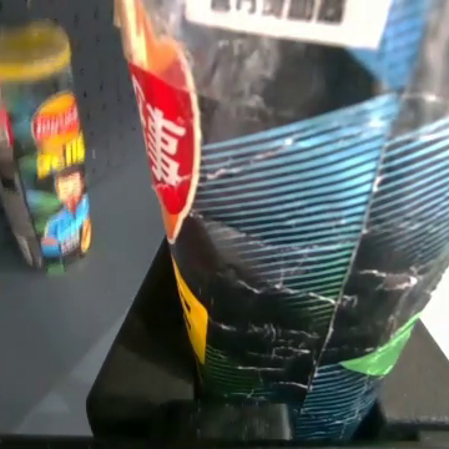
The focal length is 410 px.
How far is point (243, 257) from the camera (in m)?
0.05
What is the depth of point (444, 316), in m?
0.47
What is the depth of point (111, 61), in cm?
44.4
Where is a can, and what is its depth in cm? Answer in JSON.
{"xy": [14, 57], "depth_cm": 27.0}
